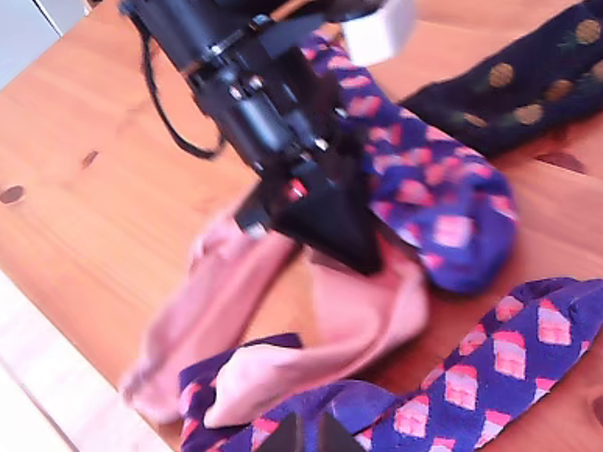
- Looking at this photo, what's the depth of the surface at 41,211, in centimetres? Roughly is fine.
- I'd estimate 63 cm.
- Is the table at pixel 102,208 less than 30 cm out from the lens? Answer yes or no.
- No.
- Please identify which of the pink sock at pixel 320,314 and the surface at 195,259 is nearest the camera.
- The closer one is the pink sock at pixel 320,314.
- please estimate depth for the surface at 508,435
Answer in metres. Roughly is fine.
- Maybe 0.33 m.
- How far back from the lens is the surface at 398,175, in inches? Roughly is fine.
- That's 16 in.
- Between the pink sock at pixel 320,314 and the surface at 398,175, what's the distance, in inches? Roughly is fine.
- It's about 4 in.
